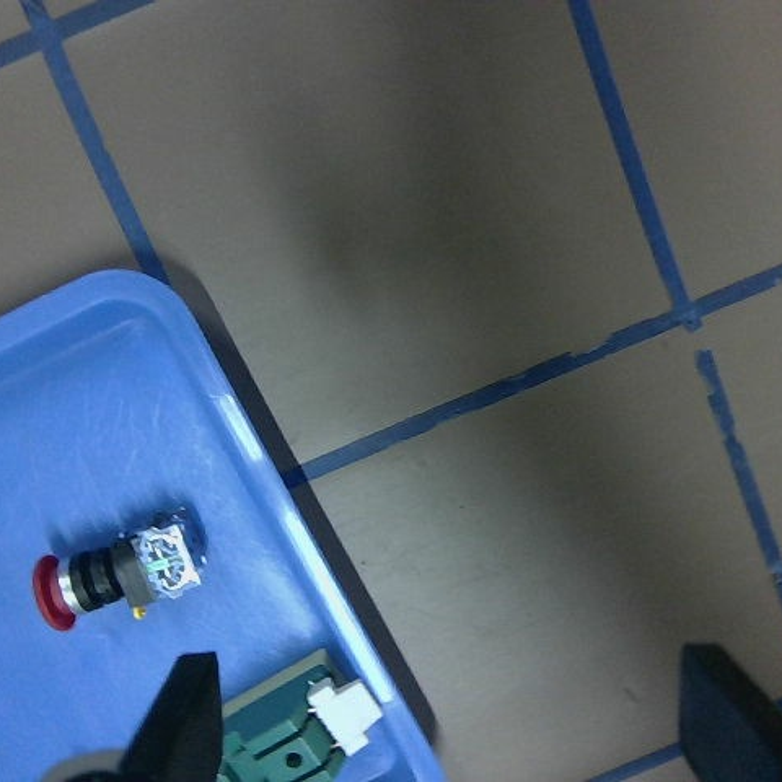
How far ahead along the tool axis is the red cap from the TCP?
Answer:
19.8 cm ahead.
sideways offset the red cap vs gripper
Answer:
17.5 cm to the left.
